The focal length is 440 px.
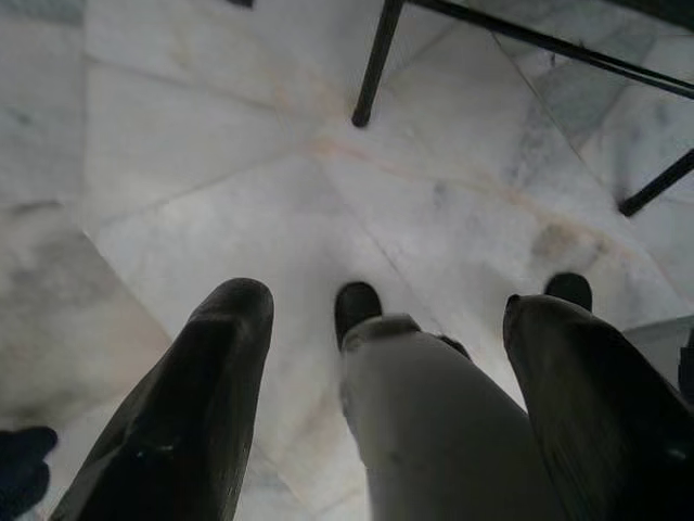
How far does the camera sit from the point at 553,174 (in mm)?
662

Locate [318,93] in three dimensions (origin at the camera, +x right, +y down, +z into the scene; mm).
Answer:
(-46, -243, 640)

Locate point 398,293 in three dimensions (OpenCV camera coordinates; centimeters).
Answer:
(7.2, 4.9, 65.8)

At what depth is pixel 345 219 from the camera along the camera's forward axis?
65.0cm

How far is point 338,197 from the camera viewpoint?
648mm

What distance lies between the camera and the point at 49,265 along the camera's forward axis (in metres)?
0.63

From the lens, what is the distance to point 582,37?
66.5cm

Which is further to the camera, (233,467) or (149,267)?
(149,267)

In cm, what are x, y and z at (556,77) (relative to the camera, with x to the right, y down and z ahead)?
(31.2, -27.6, 66.0)

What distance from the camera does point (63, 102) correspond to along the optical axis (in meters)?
0.63

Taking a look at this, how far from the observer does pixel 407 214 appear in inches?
25.79

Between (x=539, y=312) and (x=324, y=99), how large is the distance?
0.61 metres

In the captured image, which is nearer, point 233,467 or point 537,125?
point 233,467

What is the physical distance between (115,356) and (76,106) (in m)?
0.36

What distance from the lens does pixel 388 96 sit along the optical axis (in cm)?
64.8

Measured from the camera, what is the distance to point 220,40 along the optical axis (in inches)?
24.95

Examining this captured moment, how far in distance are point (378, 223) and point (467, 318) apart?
0.20 metres

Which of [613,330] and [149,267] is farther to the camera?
[149,267]

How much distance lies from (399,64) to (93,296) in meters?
0.56

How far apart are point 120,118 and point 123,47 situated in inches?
4.05

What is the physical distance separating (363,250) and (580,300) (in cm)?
33.8
